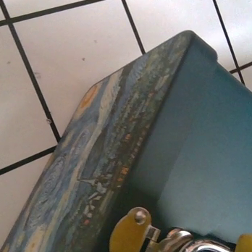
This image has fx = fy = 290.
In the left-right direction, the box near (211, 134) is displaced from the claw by 4 cm to the right.
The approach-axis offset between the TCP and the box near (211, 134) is 3 cm.
